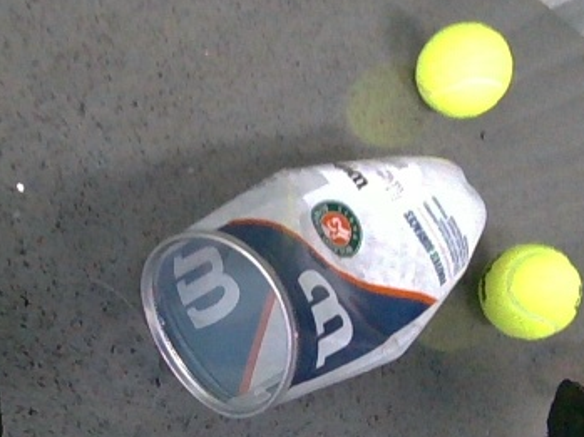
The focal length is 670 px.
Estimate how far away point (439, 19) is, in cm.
56.8
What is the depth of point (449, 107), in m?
0.489
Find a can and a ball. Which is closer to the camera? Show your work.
Can: at (310, 282), depth ~ 25.0 cm
Ball: at (466, 64), depth ~ 46.2 cm
Compare the depths: 25.0 < 46.2
Closer: can
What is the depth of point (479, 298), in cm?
49.0
